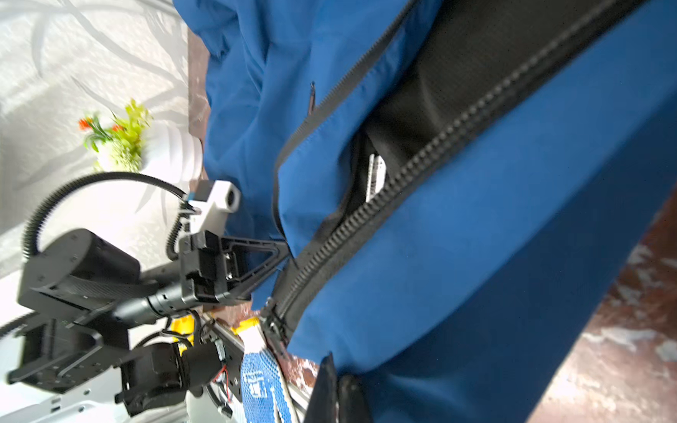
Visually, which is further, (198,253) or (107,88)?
(107,88)

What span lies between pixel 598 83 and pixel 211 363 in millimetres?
541

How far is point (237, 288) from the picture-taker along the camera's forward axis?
27.4 centimetres

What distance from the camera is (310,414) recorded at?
65 millimetres

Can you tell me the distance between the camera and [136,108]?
0.46 metres

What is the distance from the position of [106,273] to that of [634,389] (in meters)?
0.37

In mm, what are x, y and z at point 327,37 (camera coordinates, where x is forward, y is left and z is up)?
(210, 9, 129)

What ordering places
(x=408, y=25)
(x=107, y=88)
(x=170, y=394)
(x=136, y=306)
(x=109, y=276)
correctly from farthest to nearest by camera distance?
(x=107, y=88) → (x=170, y=394) → (x=136, y=306) → (x=109, y=276) → (x=408, y=25)

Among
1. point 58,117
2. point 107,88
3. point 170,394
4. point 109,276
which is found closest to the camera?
point 109,276

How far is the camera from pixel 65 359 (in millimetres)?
239

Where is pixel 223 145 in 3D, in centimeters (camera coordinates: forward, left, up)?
(35.0, 15.5, 8.3)

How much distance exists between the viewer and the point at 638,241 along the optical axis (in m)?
0.11

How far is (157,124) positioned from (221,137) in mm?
279

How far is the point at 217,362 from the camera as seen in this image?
44.3cm

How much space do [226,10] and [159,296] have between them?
34.5cm

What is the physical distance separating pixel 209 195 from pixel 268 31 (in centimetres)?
18.1

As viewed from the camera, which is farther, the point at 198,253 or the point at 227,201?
the point at 227,201

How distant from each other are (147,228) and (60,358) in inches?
19.25

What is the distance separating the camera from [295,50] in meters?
0.26

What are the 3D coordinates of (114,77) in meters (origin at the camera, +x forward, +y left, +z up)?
(0.626, 0.539, 0.302)

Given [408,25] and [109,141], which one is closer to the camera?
[408,25]

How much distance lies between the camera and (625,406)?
117 mm

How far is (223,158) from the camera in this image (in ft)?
1.16
